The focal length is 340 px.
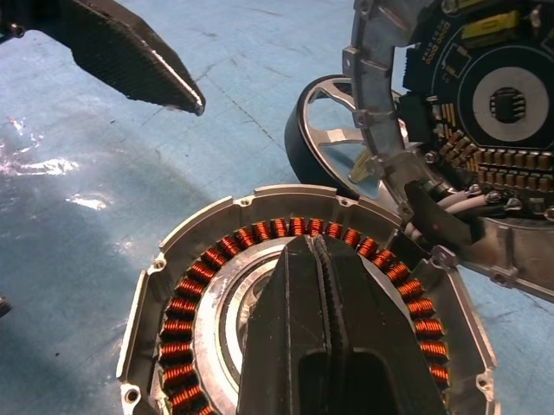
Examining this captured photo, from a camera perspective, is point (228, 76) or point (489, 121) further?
point (228, 76)

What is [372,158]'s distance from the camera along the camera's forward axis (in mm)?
109

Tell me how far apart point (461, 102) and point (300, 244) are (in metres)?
0.055

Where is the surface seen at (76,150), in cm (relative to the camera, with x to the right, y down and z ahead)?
(-9.6, -2.8, 16.5)

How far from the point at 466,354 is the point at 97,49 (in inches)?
5.57

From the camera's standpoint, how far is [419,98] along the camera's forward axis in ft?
0.287

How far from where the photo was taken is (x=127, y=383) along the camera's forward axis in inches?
3.06

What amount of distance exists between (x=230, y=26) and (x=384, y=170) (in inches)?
8.44

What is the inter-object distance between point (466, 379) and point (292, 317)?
5.6cm

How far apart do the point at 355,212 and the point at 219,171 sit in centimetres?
7.4

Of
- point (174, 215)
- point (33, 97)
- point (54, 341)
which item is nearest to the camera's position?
point (54, 341)

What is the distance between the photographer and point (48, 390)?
10.1 centimetres

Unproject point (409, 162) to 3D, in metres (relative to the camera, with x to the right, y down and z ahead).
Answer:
(0.039, -0.013, 0.098)

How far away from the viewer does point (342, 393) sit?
5.4cm

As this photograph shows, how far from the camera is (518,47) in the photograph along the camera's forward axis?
2.54 inches

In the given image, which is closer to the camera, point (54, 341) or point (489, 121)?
point (489, 121)

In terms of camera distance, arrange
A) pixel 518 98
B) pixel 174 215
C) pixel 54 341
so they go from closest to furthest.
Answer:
1. pixel 518 98
2. pixel 54 341
3. pixel 174 215

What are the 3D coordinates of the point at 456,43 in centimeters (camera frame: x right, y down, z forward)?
(4.0, -3.6, 7.5)

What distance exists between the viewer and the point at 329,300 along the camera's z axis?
0.222 ft

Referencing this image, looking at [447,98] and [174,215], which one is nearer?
[447,98]

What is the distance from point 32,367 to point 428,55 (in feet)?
0.469

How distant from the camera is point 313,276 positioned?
80 mm

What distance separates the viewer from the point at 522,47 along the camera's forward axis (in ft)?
0.211
